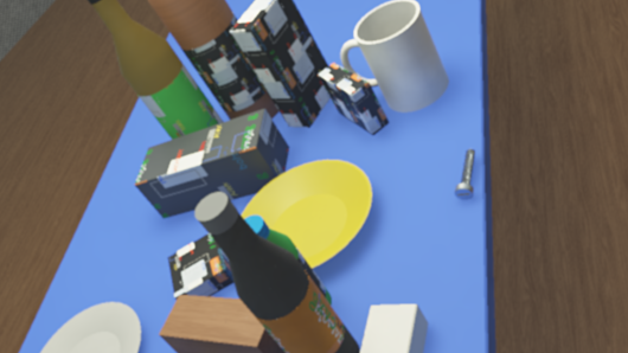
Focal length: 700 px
**Question:** So how far away from us is the spot at (241, 44) in this picture, in inches? A rough figure will do. Number only.
**Answer:** 35

**Question:** Tell me the distance from the viewpoint to the block @ (393, 341). Report lengths in inches. A rough figure will do. Number only.
**Answer:** 25

**Question:** Find the distance between the box @ (213, 164) and the spot at (405, 75). Report lengths in inches. A rough figure will do. Number only.
**Answer:** 10

**Question:** How far away does the box @ (213, 164) sit from the point where this was shot, in inches? A rough figure will do. Number only.
**Answer:** 35

**Question:** Can you estimate how far the spot at (209, 142) is from the block @ (393, 341), in inches? A rough figure will do. Number only.
**Answer:** 16

**Question:** For this image, determine the depth of the spot at (408, 6). Report lengths in inches. A rough figure will do. Number only.
**Answer:** 34

**Question:** Estimate the distance between the camera and the spot at (457, 213). Report lengths in inches. A rough figure will do. Number only.
**Answer:** 29

